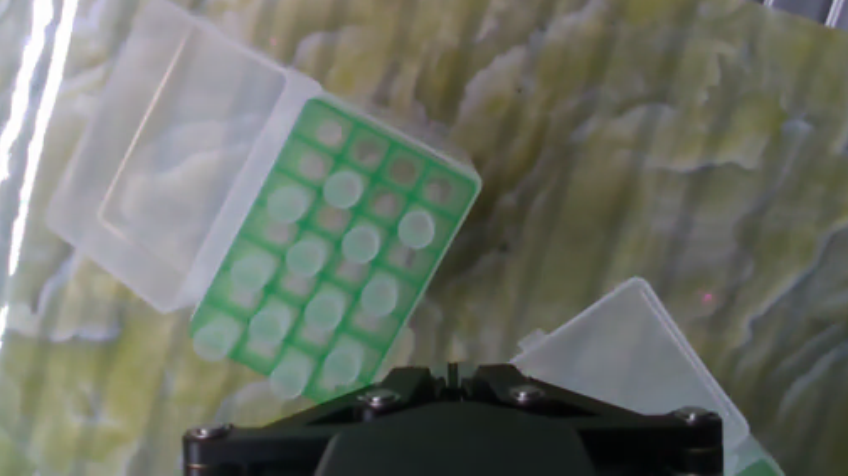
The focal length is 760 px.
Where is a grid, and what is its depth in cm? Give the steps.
Pixel: (364, 204)
Endpoints: (269, 381), (399, 132)
Size in pixels = sqrt((399 - 269)**2 + (381 - 132)**2) = 281 px
Actual size ~ 12.4 cm
Depth = focal length * actual size / size in pixels = 760 * 12.4 / 281 = 33.5 cm
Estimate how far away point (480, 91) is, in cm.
45.8
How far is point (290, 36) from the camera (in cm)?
45.5
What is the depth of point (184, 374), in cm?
48.1
